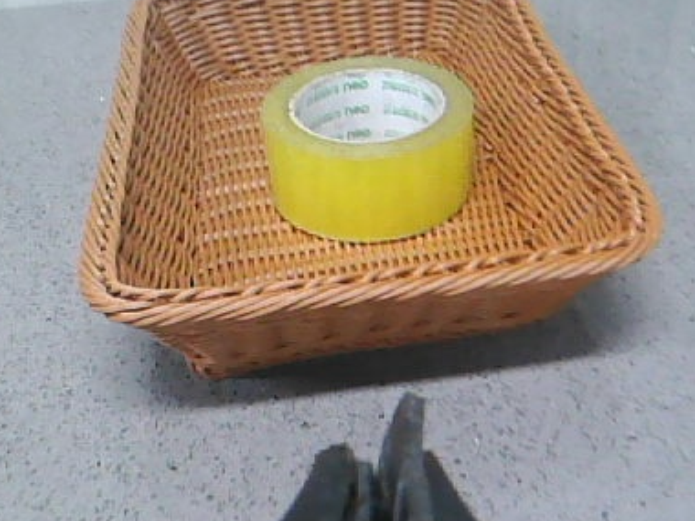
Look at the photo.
<question>What's the grasp width for the yellow tape roll located at (366,167)? Round it.</question>
<answer>10 centimetres</answer>
<question>I want to know how far the yellow tape roll located at (366,167) is from the camera. Round it.</question>
<answer>43 centimetres</answer>
<question>From the camera, how far is the brown wicker basket located at (191,258)? Round it.</question>
<answer>46 centimetres</answer>
